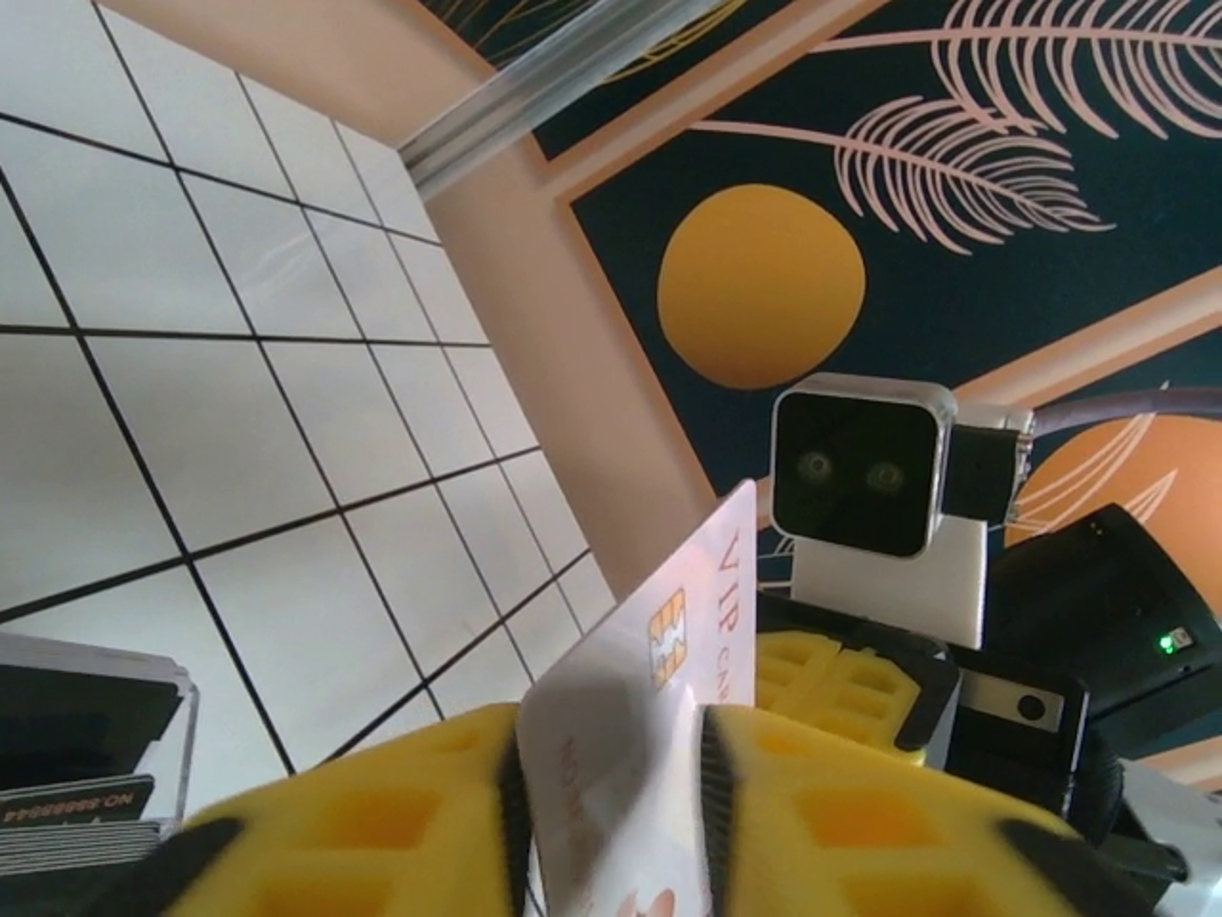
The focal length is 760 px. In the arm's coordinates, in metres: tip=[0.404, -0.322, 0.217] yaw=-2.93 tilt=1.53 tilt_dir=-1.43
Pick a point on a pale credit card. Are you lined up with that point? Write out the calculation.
Pale credit card: pixel (653, 658)
Going straight down, the gripper lands at: (612, 740)
Offset right in the picture ≈ 0.002 m
Offset up in the picture ≈ 0.012 m
Picture right, in the arm's axes = (cos(yaw), sin(yaw)) = (cos(-2.93), sin(-2.93)) = (-0.978, -0.210)
Picture up, in the arm's axes = (-sin(yaw), cos(yaw)) = (0.210, -0.978)
Move = offset right × picture right + offset up × picture up = 0.002 × (-0.978, -0.210) + 0.012 × (0.210, -0.978) = (0.001, -0.012) m
Target = tip + move = (0.404, -0.322) + (0.001, -0.012) = (0.405, -0.334) m
Distance to move = √(0.001² + (-0.012)²) = 0.012 m
Lined up (within 0.02 m)? 0.012 < 0.02, so yes
